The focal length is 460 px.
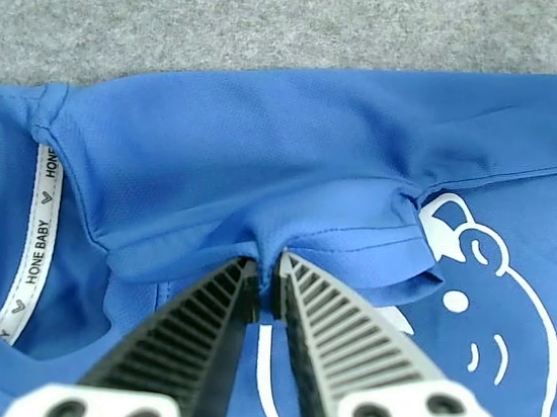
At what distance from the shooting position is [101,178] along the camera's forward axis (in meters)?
0.169

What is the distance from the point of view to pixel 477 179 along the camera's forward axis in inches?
7.71

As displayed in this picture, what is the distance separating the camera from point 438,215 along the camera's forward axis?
196 mm

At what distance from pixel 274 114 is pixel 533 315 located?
13.5 centimetres

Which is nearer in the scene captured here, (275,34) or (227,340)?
(227,340)

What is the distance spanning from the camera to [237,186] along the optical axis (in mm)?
179

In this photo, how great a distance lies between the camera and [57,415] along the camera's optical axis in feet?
0.239

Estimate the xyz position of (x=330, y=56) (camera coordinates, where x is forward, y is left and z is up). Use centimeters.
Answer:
(21.5, -2.5, 7.2)

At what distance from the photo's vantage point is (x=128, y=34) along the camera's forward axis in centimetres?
19.7

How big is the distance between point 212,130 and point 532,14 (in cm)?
18.7

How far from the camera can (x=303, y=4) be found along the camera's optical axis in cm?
21.6

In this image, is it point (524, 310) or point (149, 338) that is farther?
point (524, 310)

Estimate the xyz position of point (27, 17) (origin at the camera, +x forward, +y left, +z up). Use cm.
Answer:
(19.1, 10.5, 8.0)

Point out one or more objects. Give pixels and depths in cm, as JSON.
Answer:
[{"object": "white neck label", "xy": [34, 236], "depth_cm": 17.2}, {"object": "blue shirt", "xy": [262, 155], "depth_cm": 18.3}]

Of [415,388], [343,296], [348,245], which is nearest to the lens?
[415,388]

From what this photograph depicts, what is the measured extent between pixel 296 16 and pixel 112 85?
9.2 cm

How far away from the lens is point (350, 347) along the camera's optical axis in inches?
3.64

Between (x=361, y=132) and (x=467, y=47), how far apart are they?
0.088 m
